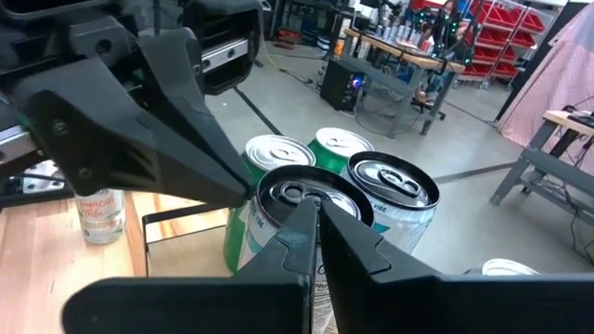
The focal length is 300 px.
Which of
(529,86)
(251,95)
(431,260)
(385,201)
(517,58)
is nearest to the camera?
(385,201)

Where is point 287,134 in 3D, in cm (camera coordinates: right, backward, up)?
(-6.9, -267.5, 26.9)

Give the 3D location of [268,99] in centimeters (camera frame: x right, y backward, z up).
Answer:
(-28.7, -329.1, 70.5)

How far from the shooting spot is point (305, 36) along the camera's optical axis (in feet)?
17.634

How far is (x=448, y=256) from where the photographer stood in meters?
1.814

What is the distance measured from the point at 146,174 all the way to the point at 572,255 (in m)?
2.849

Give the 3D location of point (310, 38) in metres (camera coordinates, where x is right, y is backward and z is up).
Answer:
(0.275, -5.393, 2.255)

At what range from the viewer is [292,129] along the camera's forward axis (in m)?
2.773

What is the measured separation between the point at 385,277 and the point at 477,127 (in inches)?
186.19

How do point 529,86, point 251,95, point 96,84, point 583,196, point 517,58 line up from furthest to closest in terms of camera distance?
point 517,58
point 529,86
point 251,95
point 583,196
point 96,84

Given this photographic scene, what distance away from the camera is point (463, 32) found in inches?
124.99

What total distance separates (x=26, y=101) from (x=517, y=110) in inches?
183.09

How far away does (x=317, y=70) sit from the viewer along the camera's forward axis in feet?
14.939

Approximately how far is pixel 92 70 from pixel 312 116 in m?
3.069

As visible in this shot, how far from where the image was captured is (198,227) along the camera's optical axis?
1.635 feet

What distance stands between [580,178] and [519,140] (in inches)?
76.01

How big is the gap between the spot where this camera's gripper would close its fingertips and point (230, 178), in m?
0.037

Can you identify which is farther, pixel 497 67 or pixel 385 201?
pixel 497 67

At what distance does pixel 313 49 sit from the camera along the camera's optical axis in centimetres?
546.2

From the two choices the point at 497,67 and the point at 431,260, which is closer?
the point at 431,260

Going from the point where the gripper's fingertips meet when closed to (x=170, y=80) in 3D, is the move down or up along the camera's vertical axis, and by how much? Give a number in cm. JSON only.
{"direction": "up", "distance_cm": 5.4}

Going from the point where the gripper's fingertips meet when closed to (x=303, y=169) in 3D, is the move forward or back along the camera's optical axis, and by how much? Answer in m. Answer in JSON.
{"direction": "forward", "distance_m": 0.044}

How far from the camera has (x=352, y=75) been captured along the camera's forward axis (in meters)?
3.280

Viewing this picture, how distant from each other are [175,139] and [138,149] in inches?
0.67

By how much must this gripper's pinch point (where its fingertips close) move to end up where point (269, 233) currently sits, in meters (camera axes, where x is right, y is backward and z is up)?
(-0.021, -0.011, -0.009)

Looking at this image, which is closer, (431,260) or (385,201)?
(385,201)

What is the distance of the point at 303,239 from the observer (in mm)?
74
